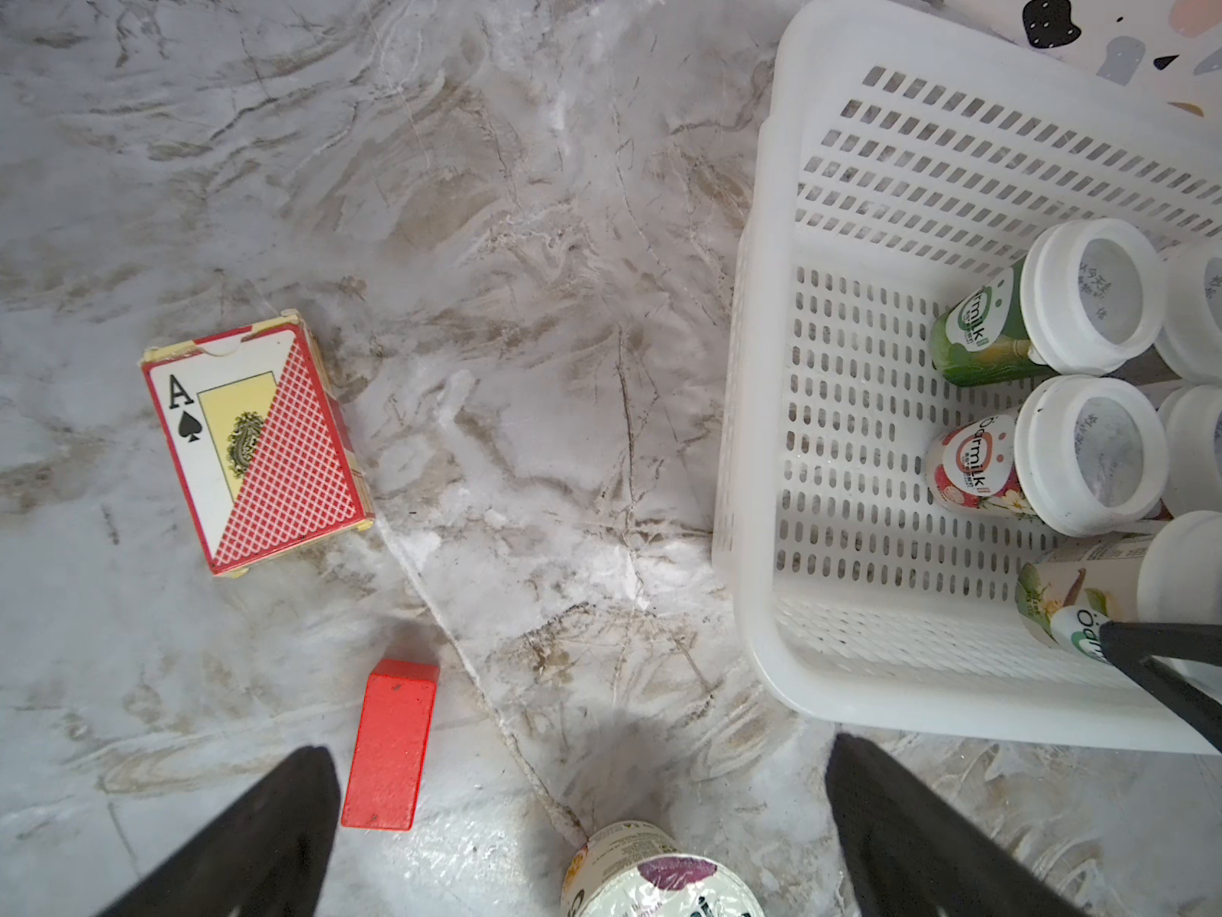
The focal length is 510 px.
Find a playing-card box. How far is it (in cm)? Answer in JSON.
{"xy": [268, 469], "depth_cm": 22.0}
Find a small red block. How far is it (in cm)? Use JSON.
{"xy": [390, 746], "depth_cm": 21.1}
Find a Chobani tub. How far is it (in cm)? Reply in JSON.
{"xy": [629, 876], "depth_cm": 19.9}
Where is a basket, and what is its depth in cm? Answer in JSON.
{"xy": [935, 141], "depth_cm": 23.8}
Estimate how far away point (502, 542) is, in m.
0.26
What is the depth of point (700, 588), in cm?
27.6
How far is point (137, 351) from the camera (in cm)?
23.2
